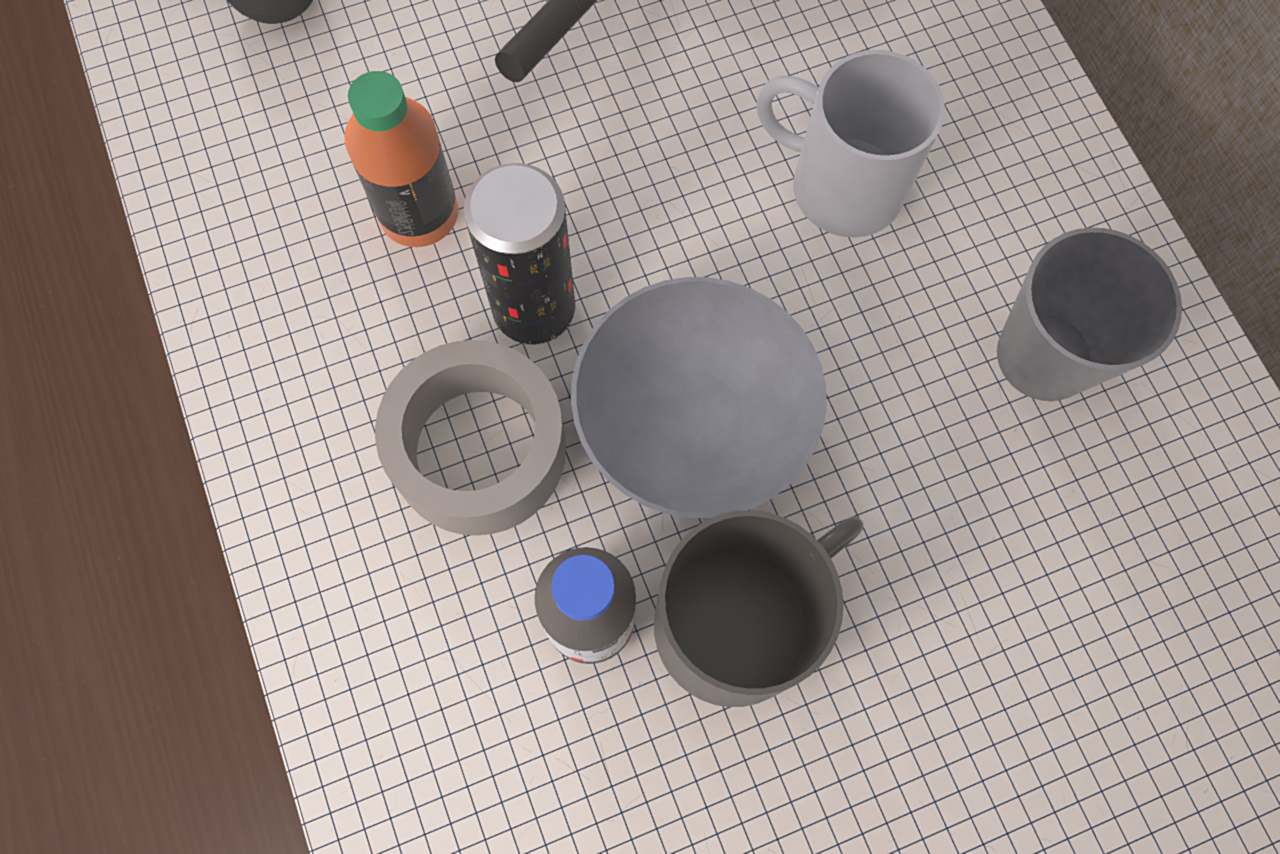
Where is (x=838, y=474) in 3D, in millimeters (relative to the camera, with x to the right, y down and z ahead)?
(121, 29, 660)

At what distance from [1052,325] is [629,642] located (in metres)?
0.33

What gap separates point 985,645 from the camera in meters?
0.63

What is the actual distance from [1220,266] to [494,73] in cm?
56.4

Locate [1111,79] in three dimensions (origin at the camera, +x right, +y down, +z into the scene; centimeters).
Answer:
(38.0, -28.0, 87.2)

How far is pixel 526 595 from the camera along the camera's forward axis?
2.085ft

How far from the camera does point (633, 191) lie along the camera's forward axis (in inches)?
28.26

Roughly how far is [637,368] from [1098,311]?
28.5 cm

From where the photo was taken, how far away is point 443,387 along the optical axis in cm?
64.9

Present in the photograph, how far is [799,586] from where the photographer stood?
2.034 feet

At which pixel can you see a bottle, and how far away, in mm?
(586,604), 519 mm

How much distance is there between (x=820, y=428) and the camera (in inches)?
24.35

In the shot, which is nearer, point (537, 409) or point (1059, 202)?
point (537, 409)

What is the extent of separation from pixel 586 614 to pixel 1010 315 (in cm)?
32.0

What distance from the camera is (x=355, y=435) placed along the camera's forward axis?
2.178 feet

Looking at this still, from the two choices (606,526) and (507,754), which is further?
(606,526)

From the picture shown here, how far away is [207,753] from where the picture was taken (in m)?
1.24

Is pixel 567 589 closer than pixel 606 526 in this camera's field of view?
Yes
